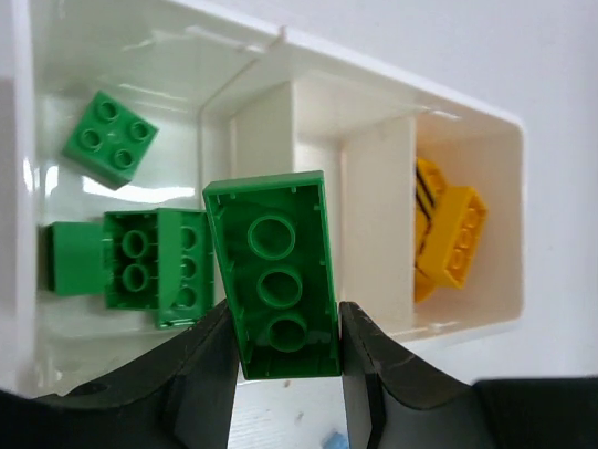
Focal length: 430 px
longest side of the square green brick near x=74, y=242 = 31 mm
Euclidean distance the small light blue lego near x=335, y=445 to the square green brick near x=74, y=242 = 221 mm
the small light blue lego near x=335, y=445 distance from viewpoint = 308 mm
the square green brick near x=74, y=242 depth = 182 mm
